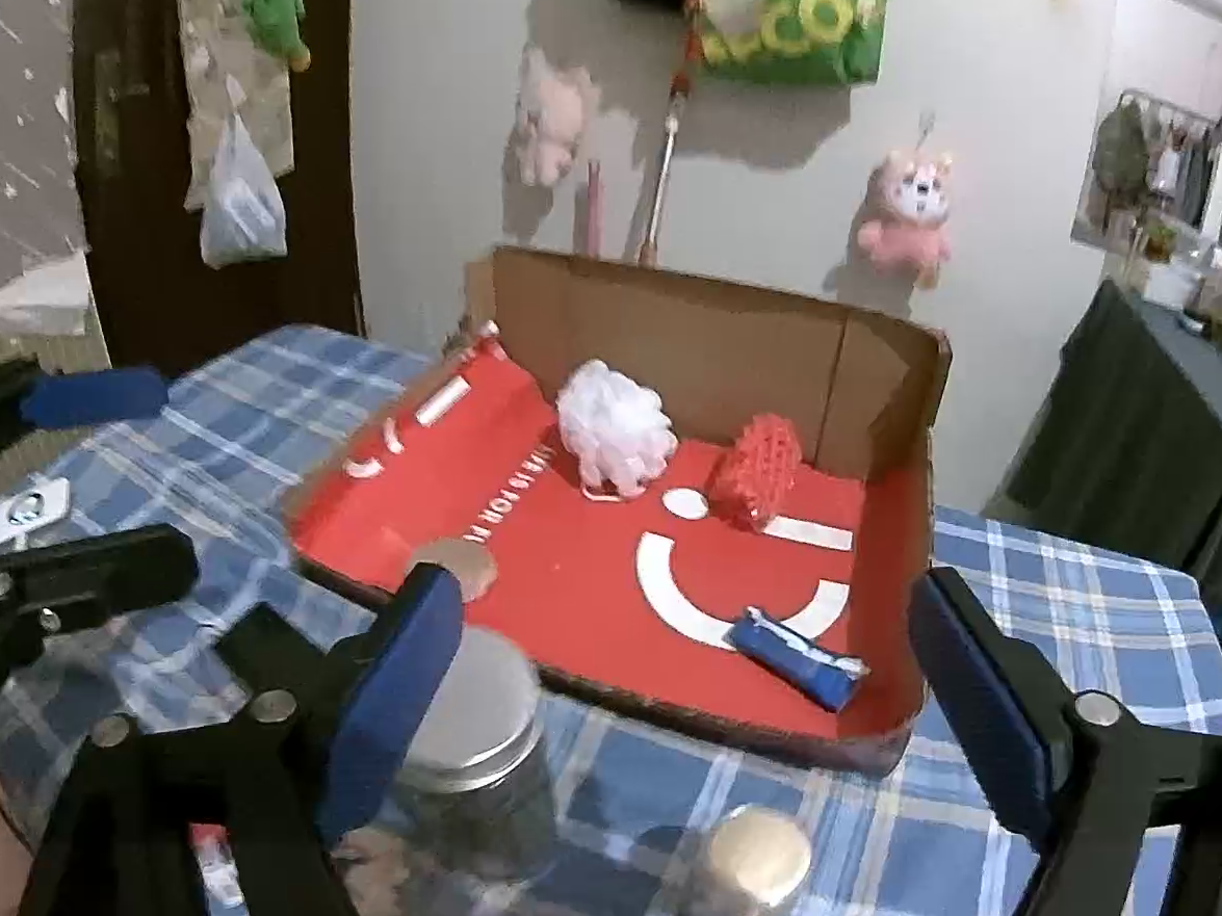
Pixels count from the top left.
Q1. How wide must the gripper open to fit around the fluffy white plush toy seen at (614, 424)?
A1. 72 mm

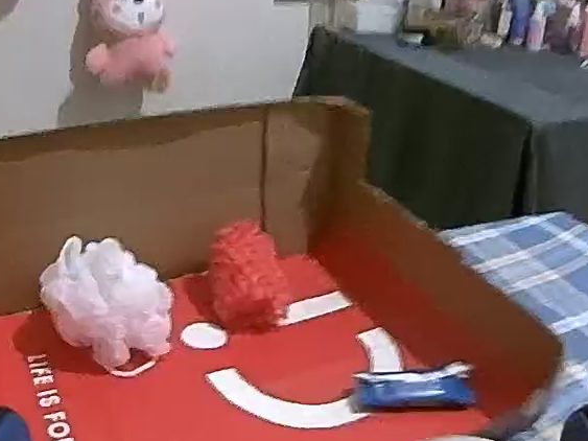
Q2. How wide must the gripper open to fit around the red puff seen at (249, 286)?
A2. 54 mm

